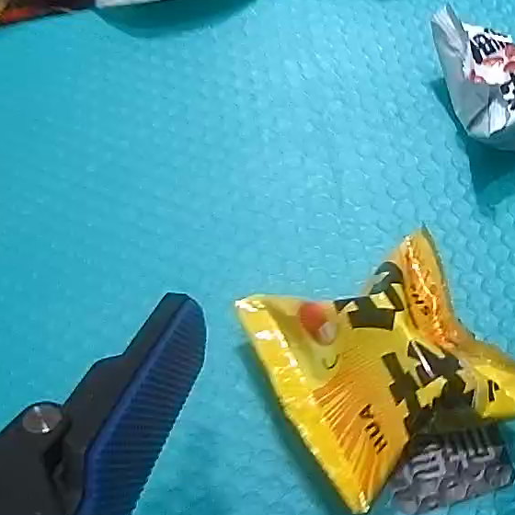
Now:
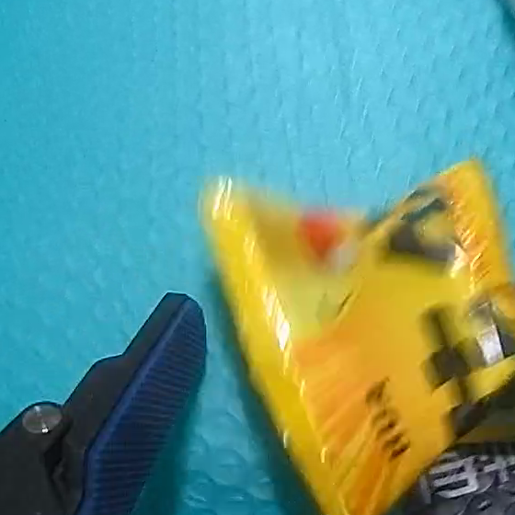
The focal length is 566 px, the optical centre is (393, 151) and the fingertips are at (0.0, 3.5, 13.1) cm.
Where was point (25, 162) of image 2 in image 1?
[100, 257]
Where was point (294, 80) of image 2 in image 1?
[301, 194]
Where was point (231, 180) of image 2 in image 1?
[260, 269]
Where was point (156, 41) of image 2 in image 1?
[194, 167]
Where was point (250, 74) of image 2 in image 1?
[268, 189]
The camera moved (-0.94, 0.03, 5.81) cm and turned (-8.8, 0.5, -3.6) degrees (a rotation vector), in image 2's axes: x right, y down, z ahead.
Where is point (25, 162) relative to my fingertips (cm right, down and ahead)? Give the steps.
Match in image 1: (100, 257)
Lens distortion: too large to triangulate
Depth ≈ 12.8 cm
Right of the camera ≈ -9.8 cm
Down from the camera ≈ 0.3 cm
Offset = (right, down, depth) - fingertips = (-9.8, 0.3, 12.8) - (0.0, 3.5, 13.1) = (-9.8, -3.2, -0.3) cm
Would the fingertips close on that exact spot? no
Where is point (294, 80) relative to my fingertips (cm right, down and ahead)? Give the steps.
Match in image 1: (301, 194)
Lens distortion: too large to triangulate
Depth ≈ 15.3 cm
Right of the camera = (x - centre x) × depth / focal length = (294 - 393) × 15.3 / 566 = -2.7 cm
Down from the camera = (y - centre y) × depth / focal length = (80 - 151) × 15.3 / 566 = -1.9 cm
Offset = (right, down, depth) - fingertips = (-2.7, -1.9, 15.3) - (0.0, 3.5, 13.1) = (-2.7, -5.4, 2.2) cm
Would the fingertips close on that exact spot? no
